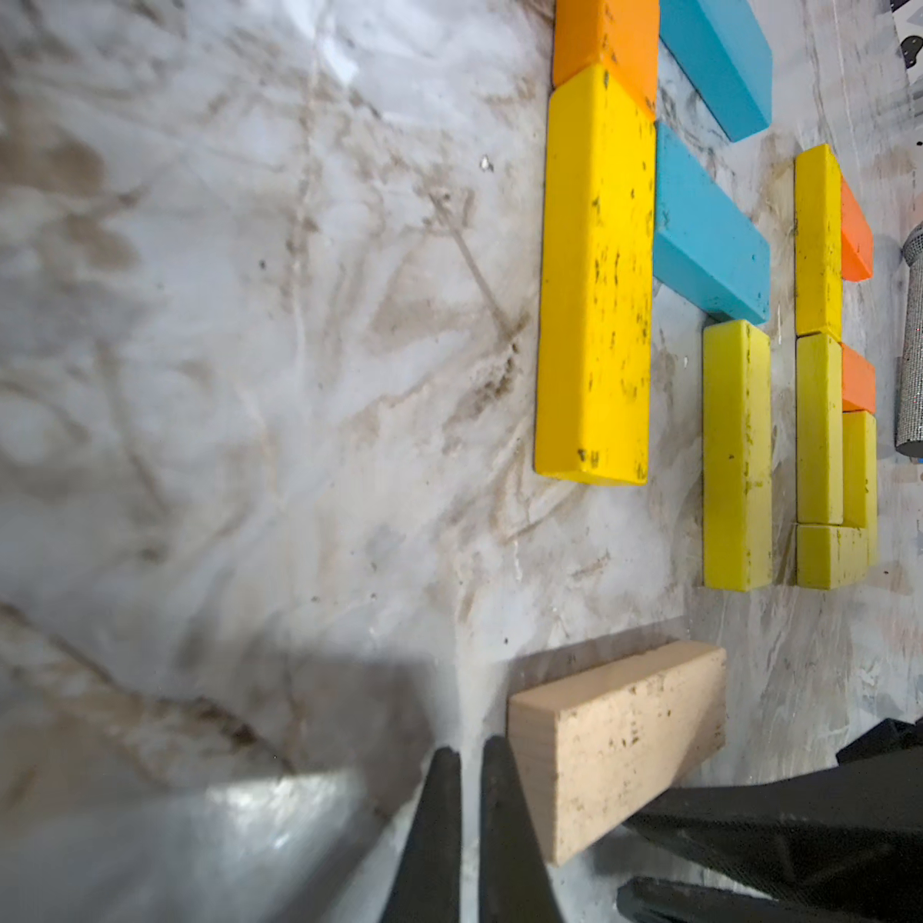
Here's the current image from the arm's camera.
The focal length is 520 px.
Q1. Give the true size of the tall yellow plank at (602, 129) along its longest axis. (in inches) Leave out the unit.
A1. 3.6

